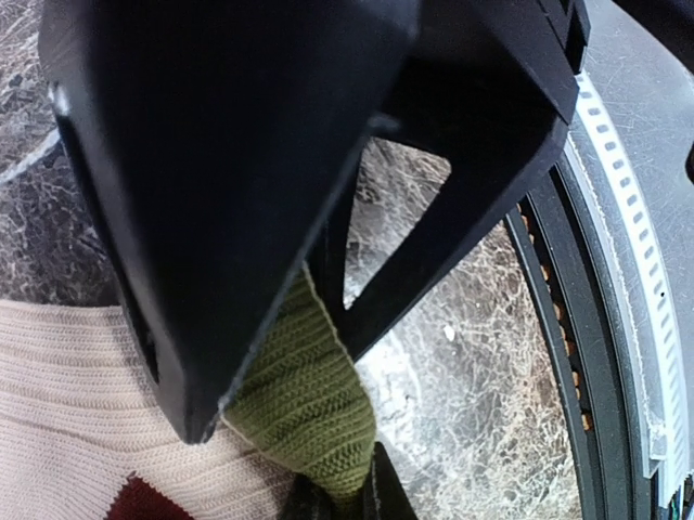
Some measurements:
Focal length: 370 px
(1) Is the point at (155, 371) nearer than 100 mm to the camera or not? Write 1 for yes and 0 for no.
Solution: 1
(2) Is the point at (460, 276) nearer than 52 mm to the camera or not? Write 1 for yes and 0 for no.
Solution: 0
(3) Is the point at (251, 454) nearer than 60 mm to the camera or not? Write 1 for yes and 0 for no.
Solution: 0
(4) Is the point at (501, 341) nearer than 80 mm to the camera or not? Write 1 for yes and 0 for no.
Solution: 0
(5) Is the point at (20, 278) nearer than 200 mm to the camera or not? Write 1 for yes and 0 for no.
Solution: 1
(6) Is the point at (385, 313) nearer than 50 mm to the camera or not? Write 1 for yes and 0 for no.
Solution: 0
